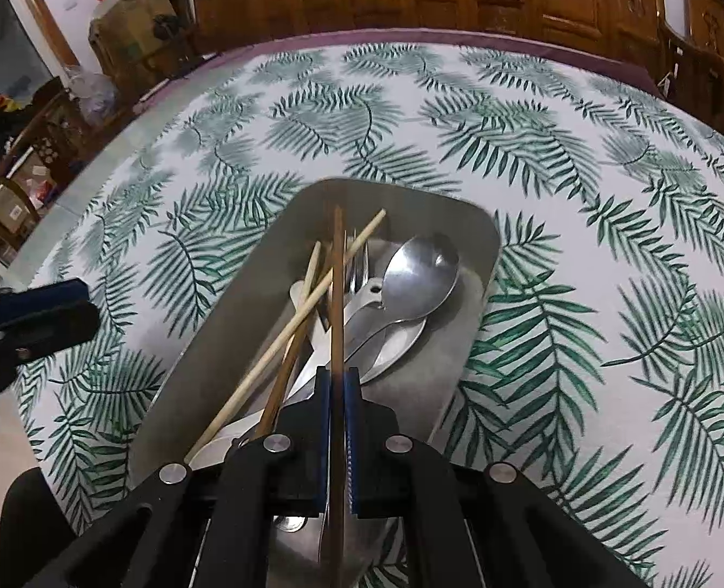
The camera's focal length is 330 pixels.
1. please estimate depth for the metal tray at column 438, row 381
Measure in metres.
0.172 m
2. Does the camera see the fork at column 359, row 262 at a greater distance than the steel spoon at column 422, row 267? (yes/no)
Yes
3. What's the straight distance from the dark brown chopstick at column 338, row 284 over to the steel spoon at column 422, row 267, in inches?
1.7 in
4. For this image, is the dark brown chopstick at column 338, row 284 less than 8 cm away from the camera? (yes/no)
No
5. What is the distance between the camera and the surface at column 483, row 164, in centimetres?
26.1 cm
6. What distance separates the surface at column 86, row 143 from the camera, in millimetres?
961 mm
